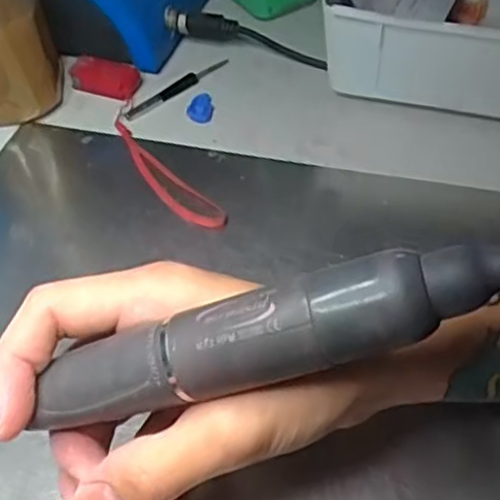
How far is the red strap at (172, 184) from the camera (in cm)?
40.1
